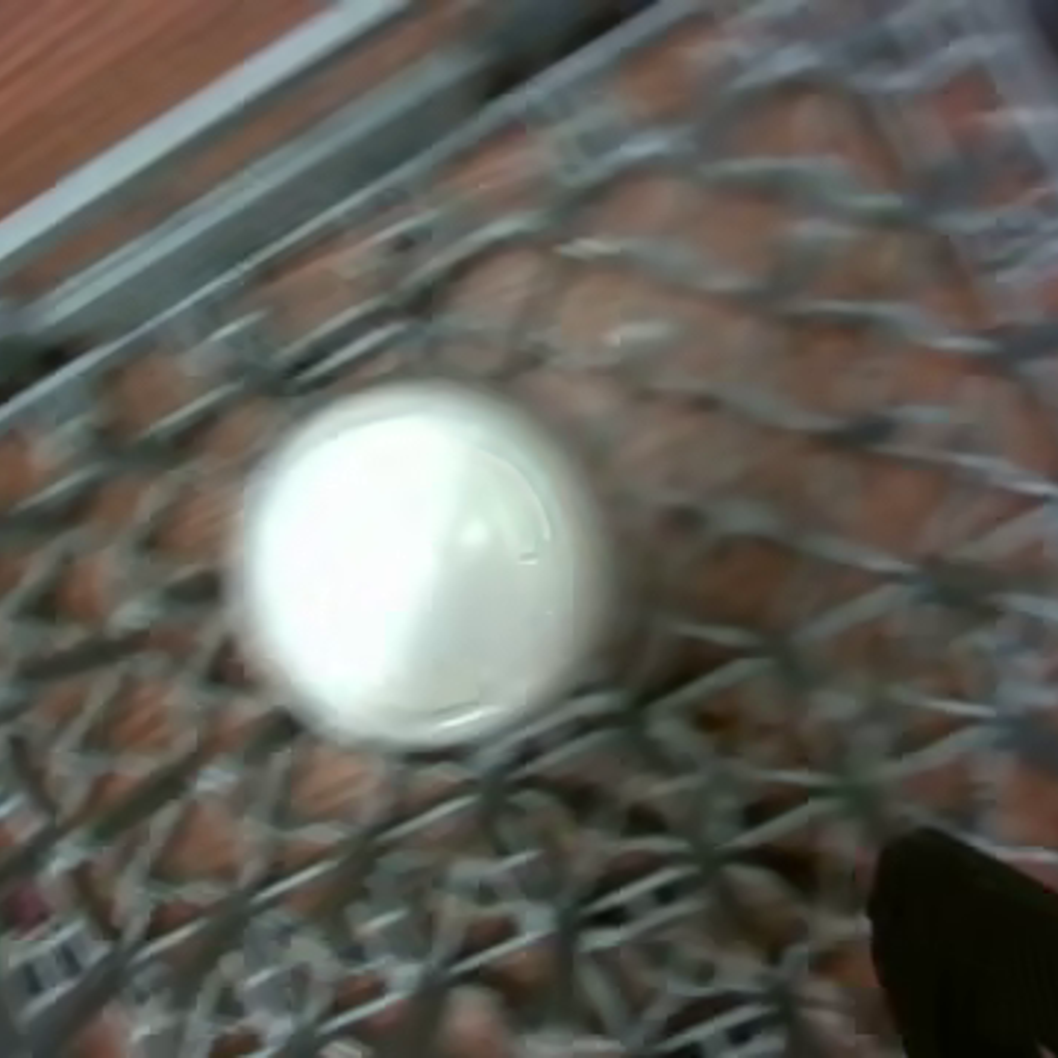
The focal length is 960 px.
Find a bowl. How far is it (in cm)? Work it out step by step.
Pixel: (427, 565)
Edges: (247, 651), (583, 483)
Apparent size = sqrt((583 - 247)^2 + (651 - 483)^2) = 376 px
Physical size: about 10.2 cm
Depth = focal length * physical size / apparent size = 960 * 10.2 / 376 = 26.0 cm
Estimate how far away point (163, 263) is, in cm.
30.9
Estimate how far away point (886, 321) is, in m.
0.314
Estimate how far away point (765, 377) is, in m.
0.322
